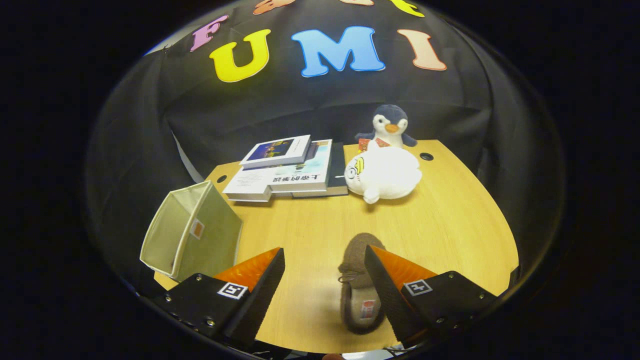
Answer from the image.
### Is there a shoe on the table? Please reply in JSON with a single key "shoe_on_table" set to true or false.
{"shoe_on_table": true}

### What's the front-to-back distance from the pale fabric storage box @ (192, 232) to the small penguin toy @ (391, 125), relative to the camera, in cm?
17.4 cm

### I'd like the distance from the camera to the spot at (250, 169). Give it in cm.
51.2 cm

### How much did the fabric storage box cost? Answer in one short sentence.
I can't tell its price from the photo.

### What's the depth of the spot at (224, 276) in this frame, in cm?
7.9 cm

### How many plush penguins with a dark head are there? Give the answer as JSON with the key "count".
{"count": 1}

